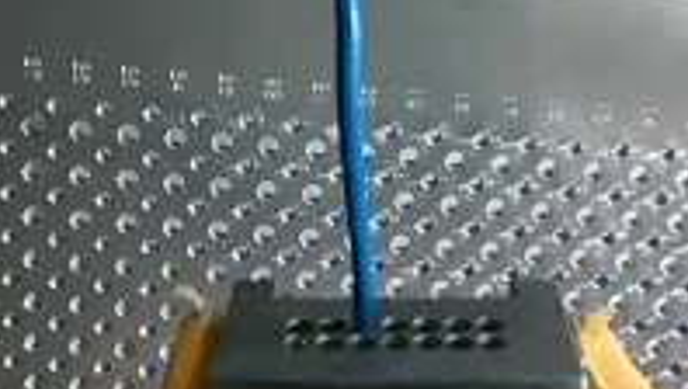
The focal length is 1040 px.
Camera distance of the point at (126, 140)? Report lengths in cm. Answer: roughly 44.9 centimeters
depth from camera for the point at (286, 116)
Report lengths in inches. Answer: roughly 17.5 inches
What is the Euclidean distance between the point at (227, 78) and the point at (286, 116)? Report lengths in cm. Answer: roughly 2.9 centimeters
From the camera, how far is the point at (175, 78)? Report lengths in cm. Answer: roughly 44.0 centimeters
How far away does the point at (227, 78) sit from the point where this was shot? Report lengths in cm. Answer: roughly 44.0 centimeters
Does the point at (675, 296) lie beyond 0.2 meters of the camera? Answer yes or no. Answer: yes
